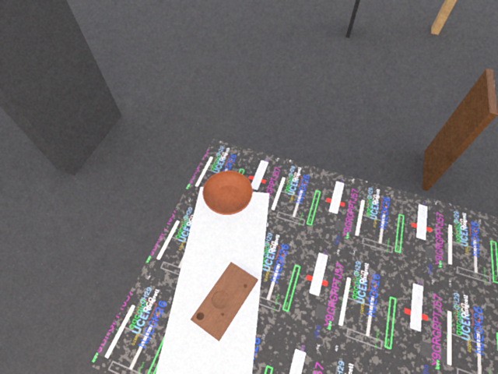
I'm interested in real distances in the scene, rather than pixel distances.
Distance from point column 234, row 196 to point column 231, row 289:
27.4 centimeters
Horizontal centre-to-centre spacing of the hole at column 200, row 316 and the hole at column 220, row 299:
6.0 centimeters
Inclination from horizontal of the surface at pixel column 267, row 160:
0°
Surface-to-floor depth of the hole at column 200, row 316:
1.2 centimeters
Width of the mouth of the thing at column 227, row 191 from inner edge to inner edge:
14.1 centimeters
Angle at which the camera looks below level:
58°
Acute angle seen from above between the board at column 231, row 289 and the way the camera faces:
34°
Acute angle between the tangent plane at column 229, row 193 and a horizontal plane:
0°
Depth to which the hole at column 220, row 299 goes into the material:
0.5 centimeters
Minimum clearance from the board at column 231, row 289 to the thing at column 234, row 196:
12.9 centimeters
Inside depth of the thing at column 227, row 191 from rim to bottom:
3.4 centimeters
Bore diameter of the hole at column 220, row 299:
4.3 centimeters
